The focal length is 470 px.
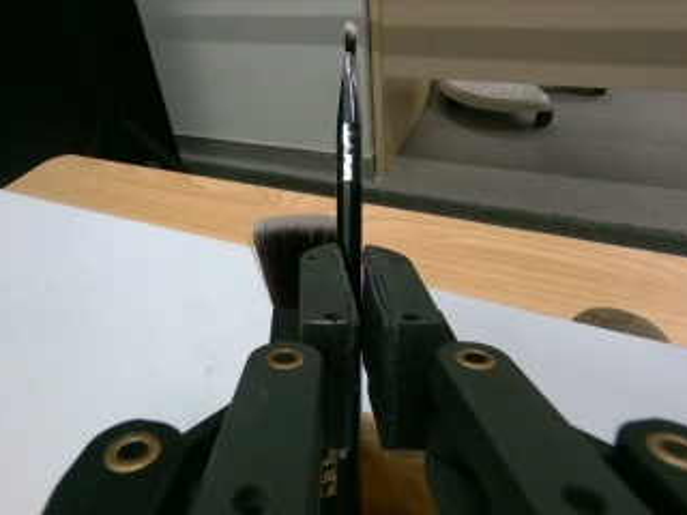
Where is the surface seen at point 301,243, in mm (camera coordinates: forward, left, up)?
(98, 9, 3)

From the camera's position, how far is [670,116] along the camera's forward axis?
1.691m

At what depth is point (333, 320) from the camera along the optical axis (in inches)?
3.03

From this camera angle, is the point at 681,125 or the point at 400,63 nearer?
the point at 400,63

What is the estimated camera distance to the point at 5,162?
45.82 inches

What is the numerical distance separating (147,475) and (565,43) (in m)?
1.322

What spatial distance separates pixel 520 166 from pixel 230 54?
3.186ft

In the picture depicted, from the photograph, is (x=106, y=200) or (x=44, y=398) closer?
(x=44, y=398)

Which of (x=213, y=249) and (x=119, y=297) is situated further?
(x=213, y=249)

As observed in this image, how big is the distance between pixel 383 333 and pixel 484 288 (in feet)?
0.769

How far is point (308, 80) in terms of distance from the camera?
137.2 cm

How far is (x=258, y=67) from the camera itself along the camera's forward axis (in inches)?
54.94

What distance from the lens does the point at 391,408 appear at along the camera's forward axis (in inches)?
3.09

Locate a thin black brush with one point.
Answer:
(348, 162)

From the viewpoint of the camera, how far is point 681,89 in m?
1.112

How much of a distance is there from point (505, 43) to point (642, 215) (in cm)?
59.3

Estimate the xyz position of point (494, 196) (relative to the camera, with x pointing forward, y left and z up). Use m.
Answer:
(1.417, -0.446, 0.182)

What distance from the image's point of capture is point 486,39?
118.6 centimetres
